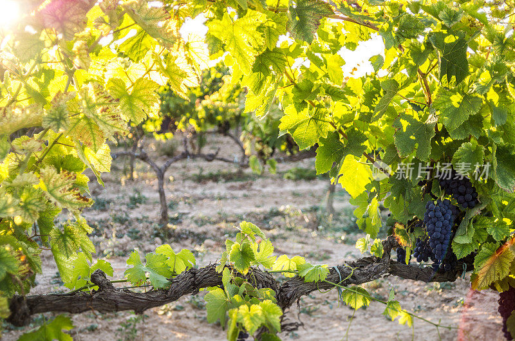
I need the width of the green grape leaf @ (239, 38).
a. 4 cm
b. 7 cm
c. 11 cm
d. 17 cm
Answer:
c. 11 cm
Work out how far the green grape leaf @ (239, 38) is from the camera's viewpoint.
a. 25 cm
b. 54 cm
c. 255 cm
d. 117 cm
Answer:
d. 117 cm
